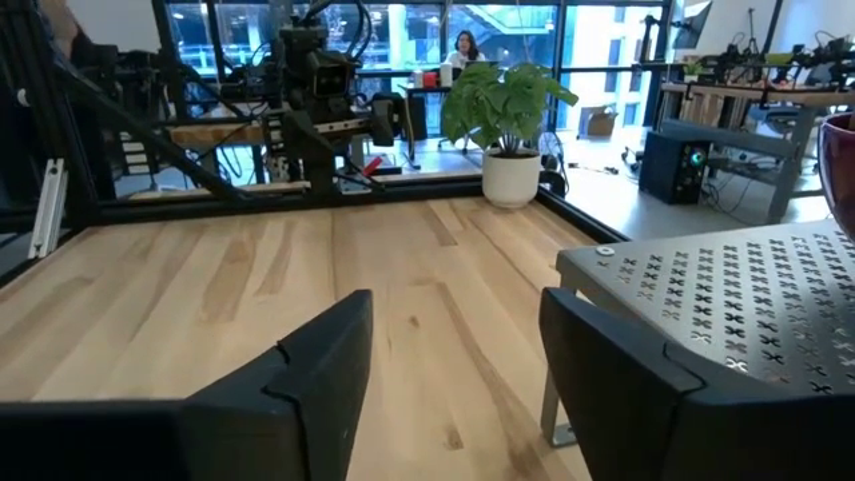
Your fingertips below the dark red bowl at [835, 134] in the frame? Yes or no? yes
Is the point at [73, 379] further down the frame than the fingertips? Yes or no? yes
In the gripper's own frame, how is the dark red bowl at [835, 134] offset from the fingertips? 15.3cm to the right, 3.3cm up and 8.1cm forward
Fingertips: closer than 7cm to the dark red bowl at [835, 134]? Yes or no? no
